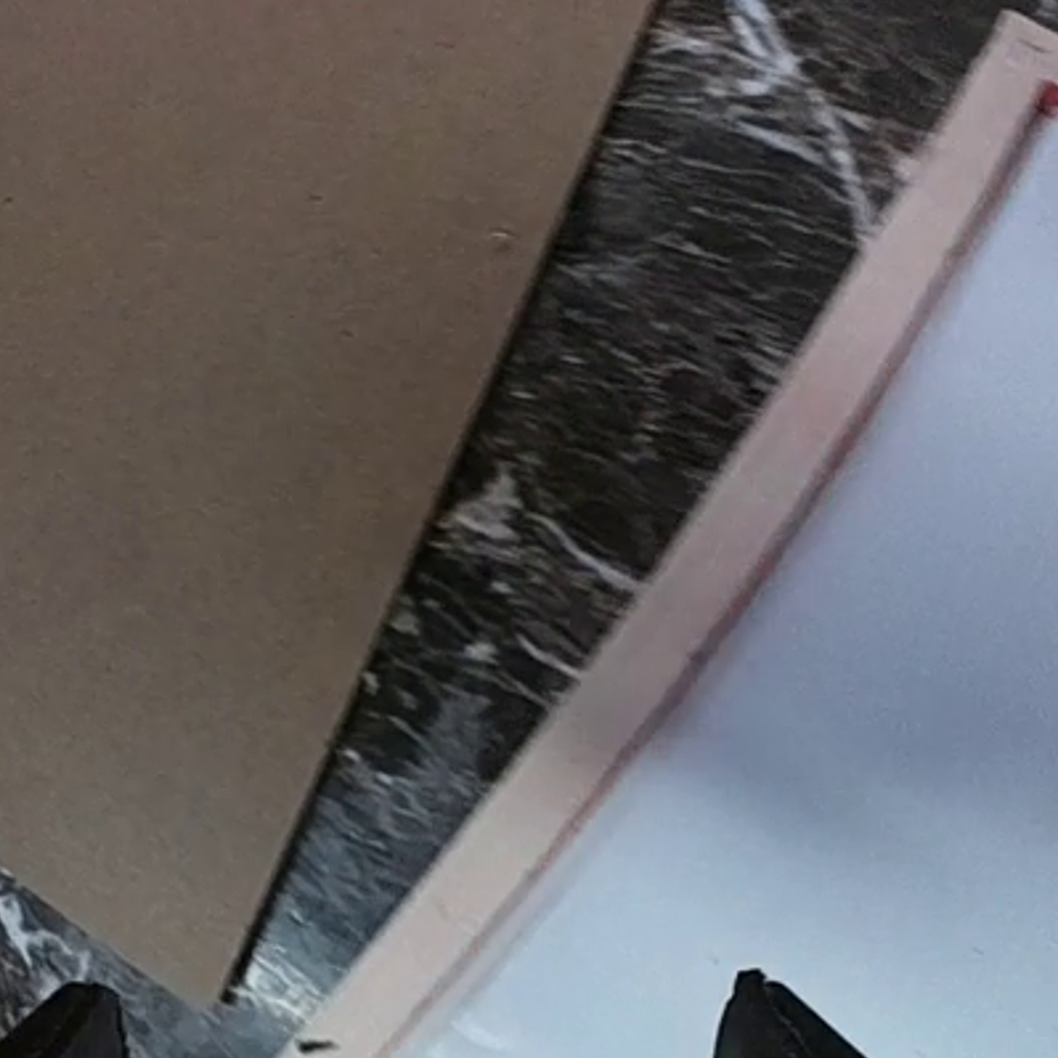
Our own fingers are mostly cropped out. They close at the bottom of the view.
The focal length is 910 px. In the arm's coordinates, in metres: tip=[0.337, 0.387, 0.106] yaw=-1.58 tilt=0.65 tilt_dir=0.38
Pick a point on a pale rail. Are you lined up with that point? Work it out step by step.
Pale rail: pixel (762, 497)
Where the gripper would land if lowered vertically: (538, 896)
Offset right in the picture: about 0.046 m
Offset up in the picture: about 0.075 m
Picture right, in the arm's axes = (cos(yaw), sin(yaw)) = (cos(-1.58), sin(-1.58)) = (-0.009, -1.000)
Picture up, in the arm's axes = (-sin(yaw), cos(yaw)) = (1.000, -0.009)
Move = offset right * picture right + offset up * picture up = 0.046 * (-0.009, -1.000) + 0.075 * (1.000, -0.009) = (0.075, -0.047) m
New position = tip + move = (0.337, 0.387) + (0.075, -0.047) = (0.412, 0.340) m
Length of the move = sqrt(0.075^2 + (-0.047)^2) = 0.089 m
Lined up (within 0.02 m)? 0.089 >= 0.02, so no
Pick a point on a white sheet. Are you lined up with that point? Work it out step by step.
White sheet: pixel (1027, 653)
Where the gripper would land if lowered vertically: (538, 896)
Offset right in the picture: about 0.102 m
Offset up in the picture: about 0.044 m
Picture right, in the arm's axes = (cos(yaw), sin(yaw)) = (cos(-1.58), sin(-1.58)) = (-0.009, -1.000)
Picture up, in the arm's axes = (-sin(yaw), cos(yaw)) = (1.000, -0.009)
Move = offset right * picture right + offset up * picture up = 0.102 * (-0.009, -1.000) + 0.044 * (1.000, -0.009) = (0.043, -0.102) m
New position = tip + move = (0.337, 0.387) + (0.043, -0.102) = (0.380, 0.285) m
Length of the move = sqrt(0.043^2 + (-0.102)^2) = 0.111 m
Lined up (within 0.02 m)? 0.111 >= 0.02, so no
